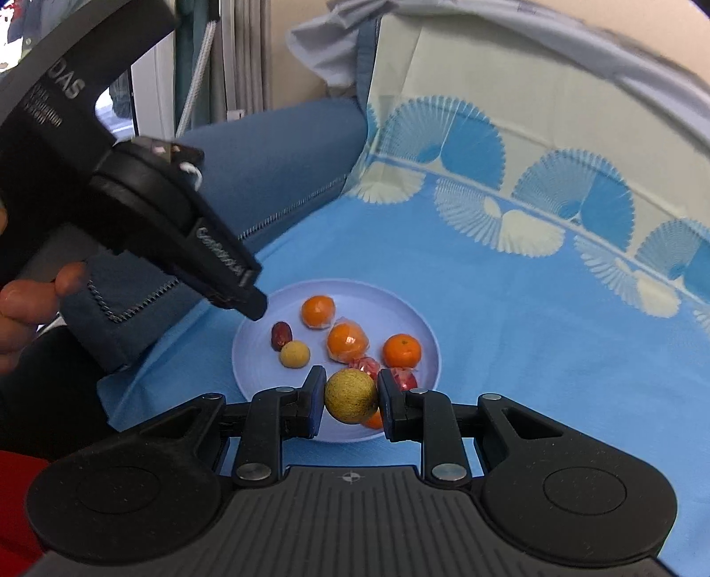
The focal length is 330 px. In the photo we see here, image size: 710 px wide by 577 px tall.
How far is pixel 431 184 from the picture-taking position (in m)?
0.634

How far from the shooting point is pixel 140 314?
28.9cm

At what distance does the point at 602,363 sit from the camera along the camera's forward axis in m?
0.333

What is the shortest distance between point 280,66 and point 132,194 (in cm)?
110.1

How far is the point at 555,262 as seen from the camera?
19.41 inches

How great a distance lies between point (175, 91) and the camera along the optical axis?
0.758 metres

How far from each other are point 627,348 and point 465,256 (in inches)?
11.61

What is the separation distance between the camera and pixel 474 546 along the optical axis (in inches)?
1.46

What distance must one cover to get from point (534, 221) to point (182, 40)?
41.05 inches

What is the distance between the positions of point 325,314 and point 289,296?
0.173 ft

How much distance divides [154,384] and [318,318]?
0.185m

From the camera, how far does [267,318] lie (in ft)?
1.161

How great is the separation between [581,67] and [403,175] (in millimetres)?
453

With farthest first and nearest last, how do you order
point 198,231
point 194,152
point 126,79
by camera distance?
point 126,79
point 194,152
point 198,231

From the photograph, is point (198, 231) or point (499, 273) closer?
point (198, 231)

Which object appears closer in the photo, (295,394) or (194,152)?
(295,394)

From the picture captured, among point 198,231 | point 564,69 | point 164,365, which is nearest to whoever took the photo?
point 198,231

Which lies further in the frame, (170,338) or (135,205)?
(170,338)

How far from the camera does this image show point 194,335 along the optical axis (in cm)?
32.9

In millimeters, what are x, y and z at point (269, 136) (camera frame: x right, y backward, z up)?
(-127, -453, 247)

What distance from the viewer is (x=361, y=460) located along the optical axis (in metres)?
0.252

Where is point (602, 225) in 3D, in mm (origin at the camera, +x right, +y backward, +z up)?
(500, -516, 146)

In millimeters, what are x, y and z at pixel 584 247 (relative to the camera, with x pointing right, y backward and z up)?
(449, -527, 100)
